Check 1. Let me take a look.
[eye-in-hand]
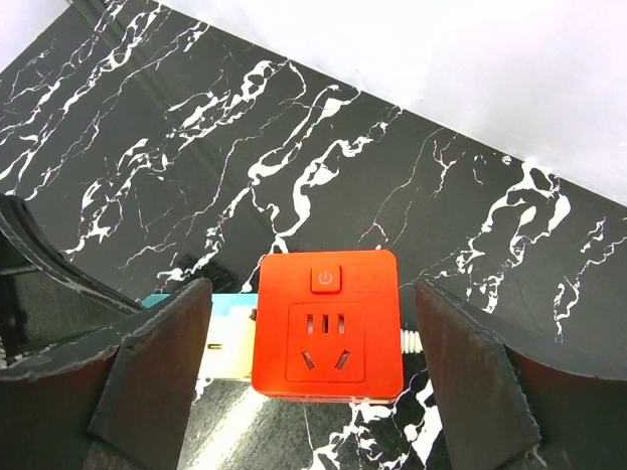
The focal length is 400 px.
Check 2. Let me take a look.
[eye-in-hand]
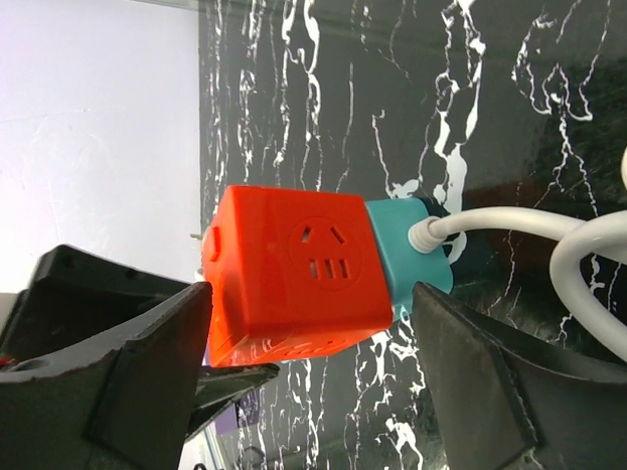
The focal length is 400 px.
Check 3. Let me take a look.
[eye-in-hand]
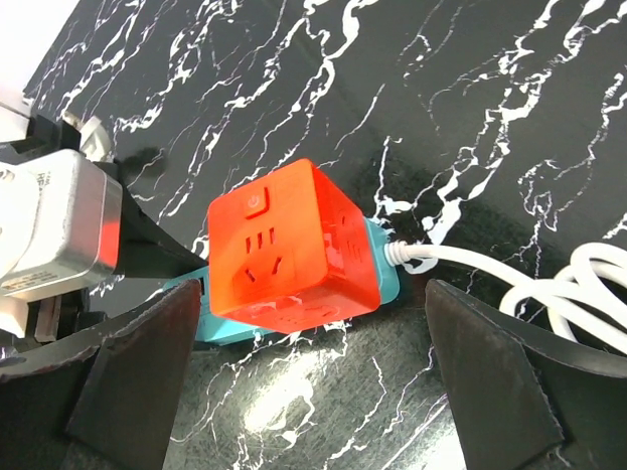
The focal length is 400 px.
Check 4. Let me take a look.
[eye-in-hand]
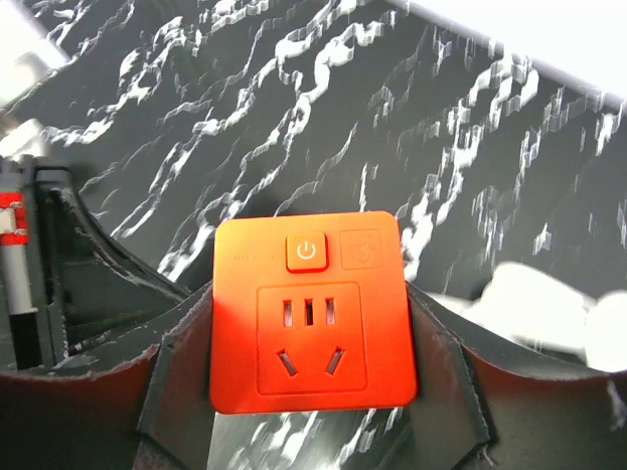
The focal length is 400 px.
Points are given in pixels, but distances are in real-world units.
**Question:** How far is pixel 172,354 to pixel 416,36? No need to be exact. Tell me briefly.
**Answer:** About 341 millimetres.

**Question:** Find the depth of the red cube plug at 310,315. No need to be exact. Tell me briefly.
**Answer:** Somewhere near 118 millimetres.

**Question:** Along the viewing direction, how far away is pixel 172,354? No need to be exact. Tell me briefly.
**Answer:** 89 millimetres or so.

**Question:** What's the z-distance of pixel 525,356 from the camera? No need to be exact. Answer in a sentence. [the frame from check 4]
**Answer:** It's roughly 76 millimetres from the lens.

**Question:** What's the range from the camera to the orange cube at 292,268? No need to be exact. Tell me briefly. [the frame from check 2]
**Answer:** Roughly 142 millimetres.

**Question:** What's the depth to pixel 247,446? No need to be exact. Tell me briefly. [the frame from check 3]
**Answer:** Looks like 257 millimetres.

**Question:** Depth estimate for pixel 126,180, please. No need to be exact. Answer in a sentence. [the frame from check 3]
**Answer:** That's 371 millimetres.

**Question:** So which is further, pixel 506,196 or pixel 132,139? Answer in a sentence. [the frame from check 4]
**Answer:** Pixel 132,139 is the more distant one.

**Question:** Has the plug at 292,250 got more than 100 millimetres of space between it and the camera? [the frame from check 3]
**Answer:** Yes

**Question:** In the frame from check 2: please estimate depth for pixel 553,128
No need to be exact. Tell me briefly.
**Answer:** 126 millimetres.

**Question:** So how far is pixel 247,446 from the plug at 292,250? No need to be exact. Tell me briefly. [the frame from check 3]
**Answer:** 168 millimetres

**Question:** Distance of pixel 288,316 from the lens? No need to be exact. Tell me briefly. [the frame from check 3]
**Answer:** Around 175 millimetres.

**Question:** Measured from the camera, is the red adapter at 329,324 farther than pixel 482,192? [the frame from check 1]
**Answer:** No

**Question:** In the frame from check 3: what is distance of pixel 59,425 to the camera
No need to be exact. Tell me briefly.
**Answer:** Roughly 69 millimetres from the viewpoint.

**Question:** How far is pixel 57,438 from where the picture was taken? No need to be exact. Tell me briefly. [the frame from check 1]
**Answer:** 62 millimetres from the camera.

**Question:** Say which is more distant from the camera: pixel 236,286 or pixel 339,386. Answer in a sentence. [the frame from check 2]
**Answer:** Pixel 339,386 is farther.

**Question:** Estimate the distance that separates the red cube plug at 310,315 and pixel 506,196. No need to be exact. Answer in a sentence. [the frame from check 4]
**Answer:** I get 223 millimetres.

